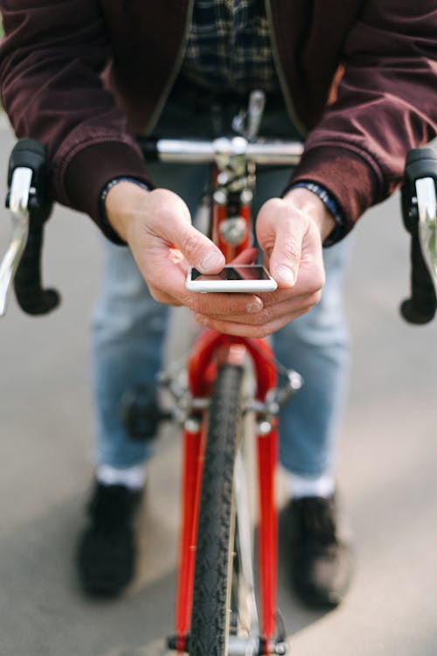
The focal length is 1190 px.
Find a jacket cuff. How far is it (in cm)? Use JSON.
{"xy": [99, 176], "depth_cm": 122.9}
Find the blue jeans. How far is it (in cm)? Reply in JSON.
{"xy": [147, 327], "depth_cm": 166.2}
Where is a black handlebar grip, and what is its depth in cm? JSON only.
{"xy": [36, 230], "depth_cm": 128.2}
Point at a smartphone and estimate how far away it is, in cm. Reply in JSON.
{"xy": [232, 279], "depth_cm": 107.8}
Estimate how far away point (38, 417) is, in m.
2.018
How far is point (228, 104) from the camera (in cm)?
147.8
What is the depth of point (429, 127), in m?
1.275
